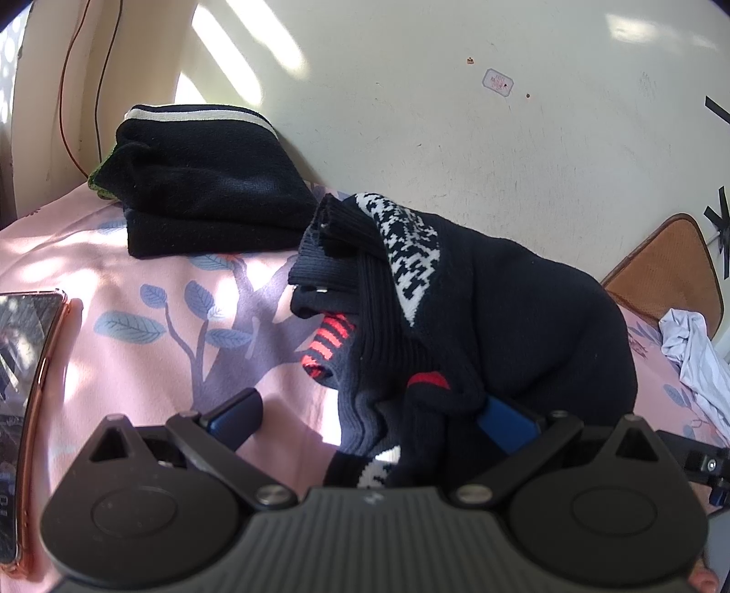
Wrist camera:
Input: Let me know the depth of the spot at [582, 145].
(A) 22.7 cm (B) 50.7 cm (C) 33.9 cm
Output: C
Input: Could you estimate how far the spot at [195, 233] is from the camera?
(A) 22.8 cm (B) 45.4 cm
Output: A
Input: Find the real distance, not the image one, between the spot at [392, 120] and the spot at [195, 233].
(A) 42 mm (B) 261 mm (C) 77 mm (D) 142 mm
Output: B
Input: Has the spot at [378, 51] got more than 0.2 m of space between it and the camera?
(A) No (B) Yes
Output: B
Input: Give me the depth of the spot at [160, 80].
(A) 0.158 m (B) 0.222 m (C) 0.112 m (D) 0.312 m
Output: D
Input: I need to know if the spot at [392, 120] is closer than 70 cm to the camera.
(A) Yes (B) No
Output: A
